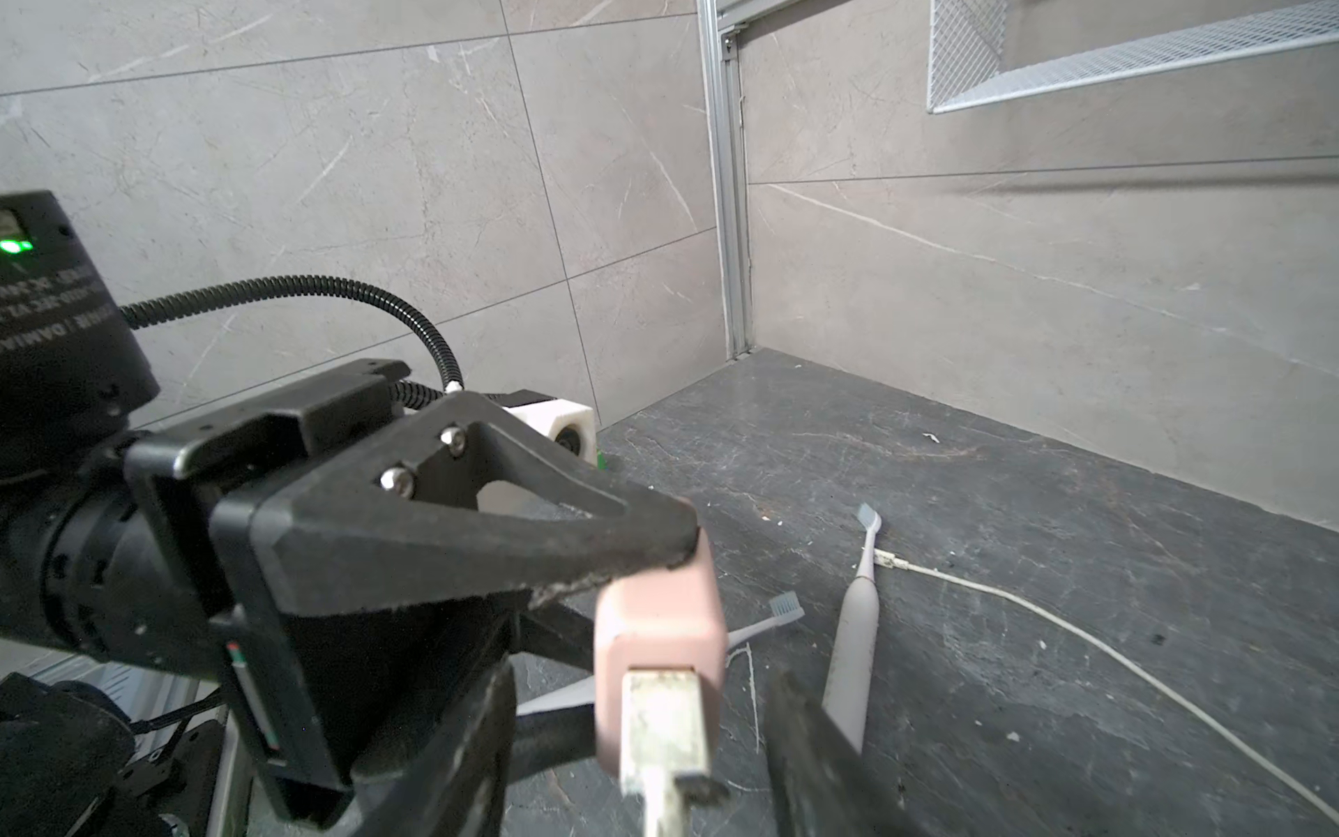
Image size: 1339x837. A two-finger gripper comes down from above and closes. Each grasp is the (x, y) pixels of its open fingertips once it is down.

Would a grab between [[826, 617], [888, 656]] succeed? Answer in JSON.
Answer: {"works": true}

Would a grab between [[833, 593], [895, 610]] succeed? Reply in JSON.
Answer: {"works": true}

